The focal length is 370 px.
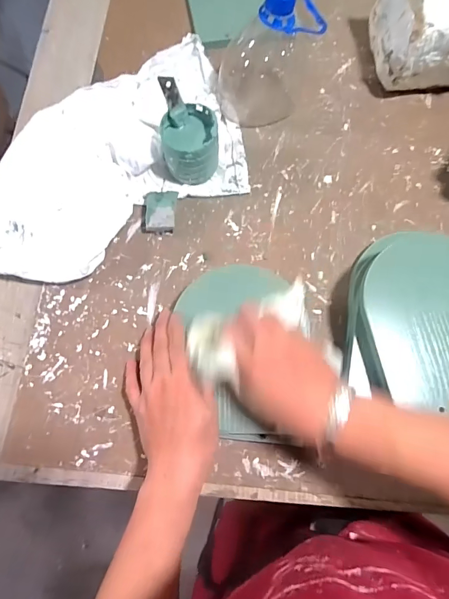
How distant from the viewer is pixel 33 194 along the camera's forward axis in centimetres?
41.5

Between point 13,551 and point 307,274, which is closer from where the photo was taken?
point 307,274

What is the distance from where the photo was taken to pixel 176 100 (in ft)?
1.336

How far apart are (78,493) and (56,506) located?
7.7 centimetres

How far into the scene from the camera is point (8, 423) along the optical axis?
1.263ft

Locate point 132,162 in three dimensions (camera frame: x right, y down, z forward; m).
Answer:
(-0.107, -0.159, 0.435)

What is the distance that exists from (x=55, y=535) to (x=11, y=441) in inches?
47.01

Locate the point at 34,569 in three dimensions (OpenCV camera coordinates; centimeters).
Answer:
(-64.8, 92.0, 127.6)

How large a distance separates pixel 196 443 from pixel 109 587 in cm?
12.1

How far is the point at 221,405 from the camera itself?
36.4 centimetres

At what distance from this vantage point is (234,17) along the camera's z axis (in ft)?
1.773

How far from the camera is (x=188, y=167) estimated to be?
1.411ft

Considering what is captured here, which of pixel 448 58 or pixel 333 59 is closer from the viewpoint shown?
pixel 448 58

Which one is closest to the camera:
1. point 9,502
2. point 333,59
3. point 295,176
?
point 295,176

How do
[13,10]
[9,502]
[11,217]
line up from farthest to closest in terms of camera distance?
[13,10], [9,502], [11,217]

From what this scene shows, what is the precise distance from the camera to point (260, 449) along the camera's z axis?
0.380 m

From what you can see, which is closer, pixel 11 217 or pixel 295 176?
pixel 11 217

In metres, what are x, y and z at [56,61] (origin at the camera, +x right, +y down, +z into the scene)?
(-0.228, -0.324, 0.509)

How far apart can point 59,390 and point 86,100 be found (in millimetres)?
358

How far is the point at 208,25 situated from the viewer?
527 millimetres

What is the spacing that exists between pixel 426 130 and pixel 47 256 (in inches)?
19.77

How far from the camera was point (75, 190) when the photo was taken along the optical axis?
41.9cm

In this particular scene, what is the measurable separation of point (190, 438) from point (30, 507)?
4.091 ft
